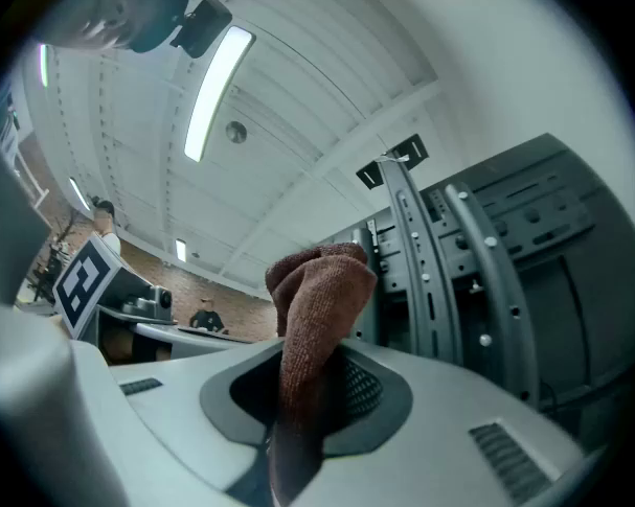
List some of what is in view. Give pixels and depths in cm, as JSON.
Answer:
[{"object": "cloth", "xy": [313, 304], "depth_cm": 8.3}]

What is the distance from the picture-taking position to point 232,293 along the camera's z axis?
13.886ft

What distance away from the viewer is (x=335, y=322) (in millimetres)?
82

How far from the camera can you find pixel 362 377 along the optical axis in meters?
0.064

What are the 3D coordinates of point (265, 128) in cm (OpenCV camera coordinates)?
(-48.5, -119.5, 122.8)

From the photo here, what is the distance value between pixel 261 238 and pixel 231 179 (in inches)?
48.71

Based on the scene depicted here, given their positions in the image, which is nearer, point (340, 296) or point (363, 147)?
point (340, 296)

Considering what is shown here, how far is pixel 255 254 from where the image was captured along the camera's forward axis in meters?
3.265

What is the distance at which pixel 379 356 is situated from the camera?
2.70 inches

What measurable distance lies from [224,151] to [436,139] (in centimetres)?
217.1

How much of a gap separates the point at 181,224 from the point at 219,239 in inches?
33.59

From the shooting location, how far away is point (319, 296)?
8.5 cm

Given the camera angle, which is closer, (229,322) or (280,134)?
(280,134)

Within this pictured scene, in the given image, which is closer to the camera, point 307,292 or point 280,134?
point 307,292

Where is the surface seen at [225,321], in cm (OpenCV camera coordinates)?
(-254.0, 188.1, 377.1)

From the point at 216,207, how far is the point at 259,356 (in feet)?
8.868

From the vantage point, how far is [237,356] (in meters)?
0.065

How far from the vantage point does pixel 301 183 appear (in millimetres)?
1636
